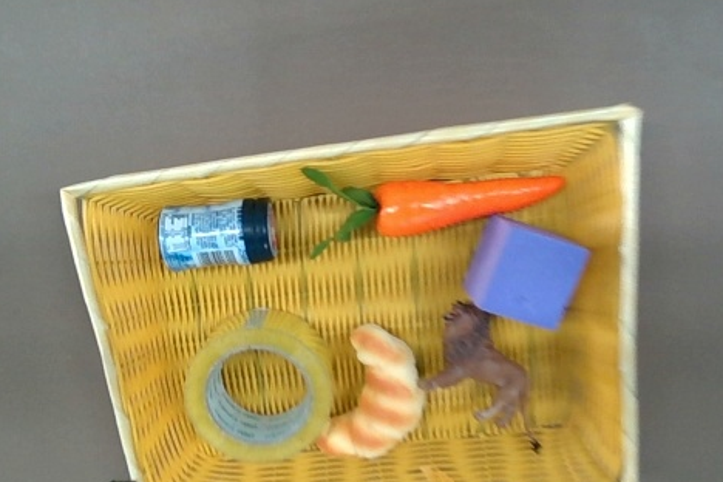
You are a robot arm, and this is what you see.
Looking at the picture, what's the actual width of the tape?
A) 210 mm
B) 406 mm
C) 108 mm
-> C)
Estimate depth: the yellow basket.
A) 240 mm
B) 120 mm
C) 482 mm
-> C)
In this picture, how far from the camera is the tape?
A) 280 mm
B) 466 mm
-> B)
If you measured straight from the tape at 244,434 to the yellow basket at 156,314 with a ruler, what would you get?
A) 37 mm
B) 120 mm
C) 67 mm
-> B)
